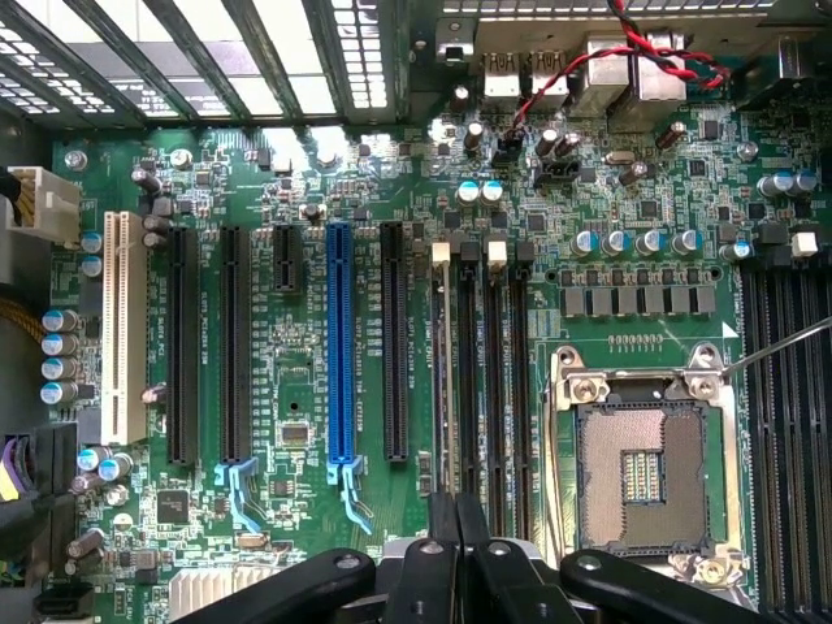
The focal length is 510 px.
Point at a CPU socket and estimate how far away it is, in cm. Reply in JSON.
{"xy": [644, 469], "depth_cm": 19.9}
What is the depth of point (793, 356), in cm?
20.3
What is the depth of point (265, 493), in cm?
19.9
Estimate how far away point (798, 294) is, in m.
0.203
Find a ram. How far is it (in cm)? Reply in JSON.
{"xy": [442, 377], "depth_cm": 20.1}
